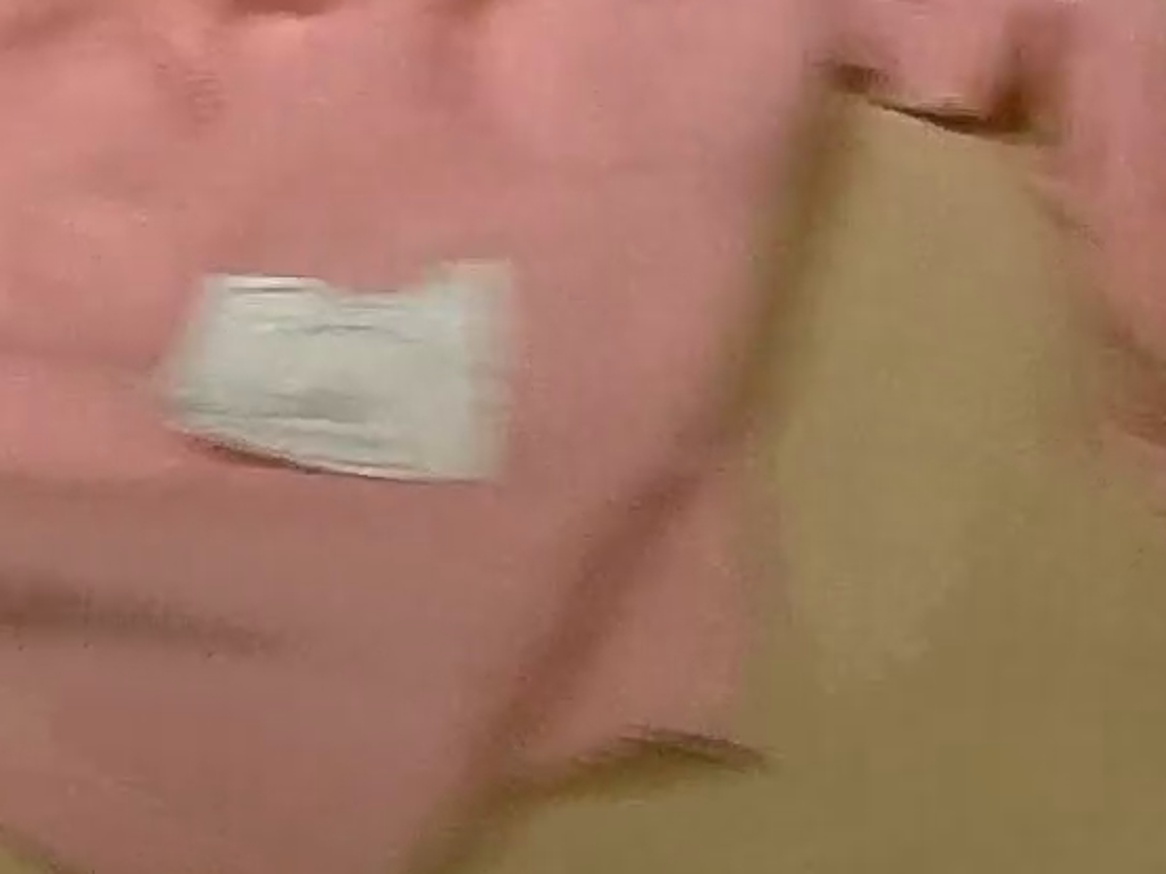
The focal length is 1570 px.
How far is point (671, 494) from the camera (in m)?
0.248
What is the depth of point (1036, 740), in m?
0.227
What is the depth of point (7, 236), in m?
0.263
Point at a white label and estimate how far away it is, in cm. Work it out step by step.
Pixel: (288, 368)
Endpoints: (164, 370), (503, 370)
Span in pixels = 503 - 164 = 339 px
Real span ~ 5.6 cm
Distance = focal length * real span / span in pixels = 1570 * 5.6 / 339 = 25.9 cm
